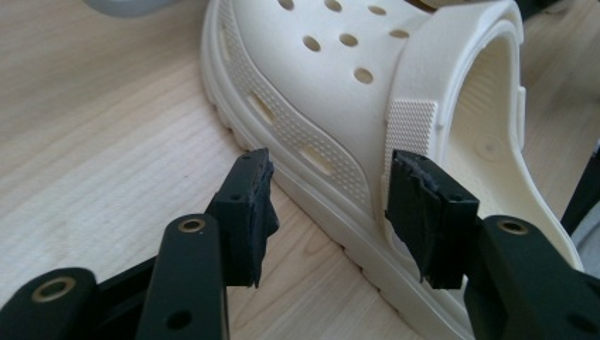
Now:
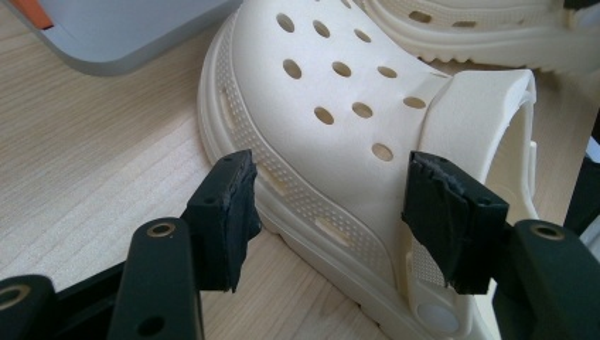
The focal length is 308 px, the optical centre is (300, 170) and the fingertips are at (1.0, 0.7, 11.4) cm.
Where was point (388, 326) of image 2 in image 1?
[371, 271]
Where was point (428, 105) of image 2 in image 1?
[409, 36]
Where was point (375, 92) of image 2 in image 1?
[363, 25]
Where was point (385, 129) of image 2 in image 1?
[368, 56]
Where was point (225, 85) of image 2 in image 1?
[225, 20]
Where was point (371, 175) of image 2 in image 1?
[352, 97]
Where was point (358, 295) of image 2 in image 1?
[344, 236]
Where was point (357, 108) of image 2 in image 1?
[343, 38]
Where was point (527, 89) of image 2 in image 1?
[505, 17]
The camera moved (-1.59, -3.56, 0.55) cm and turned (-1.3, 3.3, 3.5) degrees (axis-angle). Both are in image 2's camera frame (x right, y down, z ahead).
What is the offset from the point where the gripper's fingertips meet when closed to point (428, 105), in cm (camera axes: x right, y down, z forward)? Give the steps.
Match in image 1: (409, 36)
Lens distortion: small
Without the rotation = (409, 36) rotated by (1.3, -3.3, -3.5) degrees = (382, 24)
Parallax in y = 24 − 105 = -81 px
Pixels from centre = 24 − 170 = -146 px
Depth = (focal length × move down − pixels from centre × move ahead) ÷ parallax = (308 × (-3.56) − (-146) × 0.55) ÷ (-81) = (-1096.48 − (-80.3)) ÷ (-81) = -1016.18 ÷ (-81) = 12.5 cm
Right of the camera = (x − centre x) × depth ÷ focal length = (428 − 300) × 12.5 ÷ 308 = 5.2 cm
Down from the camera = (y − centre y) × depth ÷ focal length = (105 − 170) × 12.5 ÷ 308 = -2.6 cm
From the fingertips = (right, down, depth) − fingertips = (5.2, -2.6, 12.5) − (1.0, 0.7, 11.4) = (4.2, -3.3, 1.1) cm
Between the fingers? no
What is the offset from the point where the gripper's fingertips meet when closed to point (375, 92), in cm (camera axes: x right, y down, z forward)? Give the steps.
Match in image 1: (363, 25)
Lens distortion: small
Without the rotation = (363, 25) rotated by (1.3, -3.3, -3.5) degrees = (336, 15)
Parallax in y = 15 − 92 = -77 px
Pixels from centre = 15 − 170 = -155 px
Depth = (focal length × move down − pixels from centre × move ahead) ÷ parallax = (308 × (-3.56) − (-155) × 0.55) ÷ (-77) = (-1096.48 − (-85.25)) ÷ (-77) = -1011.23 ÷ (-77) = 13.1 cm
Right of the camera = (x − centre x) × depth ÷ focal length = (375 − 300) × 13.1 ÷ 308 = 3.2 cm
Down from the camera = (y − centre y) × depth ÷ focal length = (92 − 170) × 13.1 ÷ 308 = -3.3 cm
From the fingertips = (right, down, depth) − fingertips = (3.2, -3.3, 13.1) − (1.0, 0.7, 11.4) = (2.2, -4.0, 1.7) cm
Between the fingers? no
